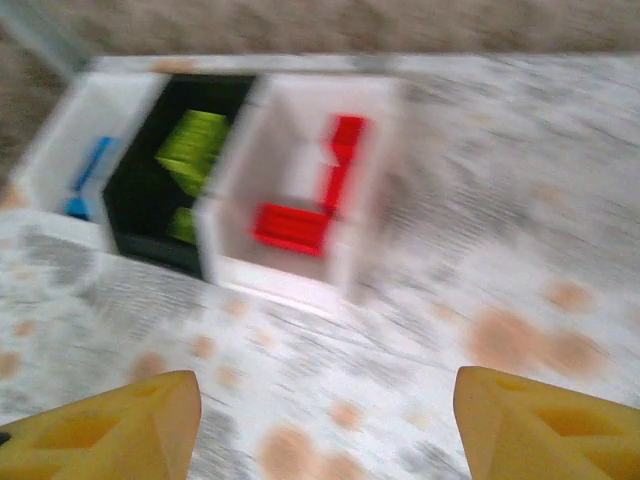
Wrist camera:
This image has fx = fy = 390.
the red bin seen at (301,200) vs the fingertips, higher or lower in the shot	higher
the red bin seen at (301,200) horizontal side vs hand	left
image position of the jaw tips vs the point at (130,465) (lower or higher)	higher
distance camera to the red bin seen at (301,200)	14.3 in
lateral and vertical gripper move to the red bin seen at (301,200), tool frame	left by 0.7 in, then down by 1.9 in
